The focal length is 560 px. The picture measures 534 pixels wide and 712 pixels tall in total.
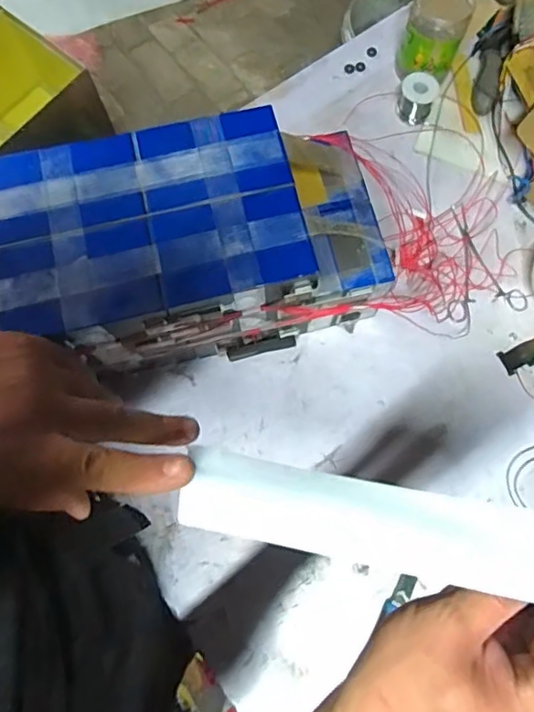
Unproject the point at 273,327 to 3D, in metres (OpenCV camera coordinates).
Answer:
(0.009, -0.036, 0.670)

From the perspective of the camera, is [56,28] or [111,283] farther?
[56,28]

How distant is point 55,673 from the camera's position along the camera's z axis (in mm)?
375

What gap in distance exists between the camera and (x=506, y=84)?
75.8 cm

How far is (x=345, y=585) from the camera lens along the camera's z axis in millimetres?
674

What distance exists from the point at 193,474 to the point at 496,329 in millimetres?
567

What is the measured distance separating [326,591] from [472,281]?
0.436m

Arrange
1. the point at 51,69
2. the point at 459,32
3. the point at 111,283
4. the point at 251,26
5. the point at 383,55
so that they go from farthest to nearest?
the point at 251,26 → the point at 51,69 → the point at 383,55 → the point at 459,32 → the point at 111,283

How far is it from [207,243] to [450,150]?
0.462m

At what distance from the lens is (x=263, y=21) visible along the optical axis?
65.64 inches

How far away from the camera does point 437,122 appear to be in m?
0.789

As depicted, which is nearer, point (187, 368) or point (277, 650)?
point (277, 650)

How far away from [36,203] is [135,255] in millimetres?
116

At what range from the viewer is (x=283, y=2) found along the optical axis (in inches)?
65.55

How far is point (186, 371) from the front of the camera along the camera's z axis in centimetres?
73.3

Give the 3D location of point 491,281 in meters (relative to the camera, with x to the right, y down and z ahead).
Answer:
(0.309, -0.104, 0.751)

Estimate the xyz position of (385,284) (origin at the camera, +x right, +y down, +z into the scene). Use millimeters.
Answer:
(136, -83, 630)

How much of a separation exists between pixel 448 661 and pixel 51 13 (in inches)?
81.26

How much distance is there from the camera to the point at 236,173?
546 millimetres

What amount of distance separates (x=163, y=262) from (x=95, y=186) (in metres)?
0.107

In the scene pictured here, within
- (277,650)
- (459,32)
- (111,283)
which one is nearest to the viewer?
(111,283)

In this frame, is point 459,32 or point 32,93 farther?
point 32,93

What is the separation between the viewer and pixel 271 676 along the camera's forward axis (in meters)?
0.649
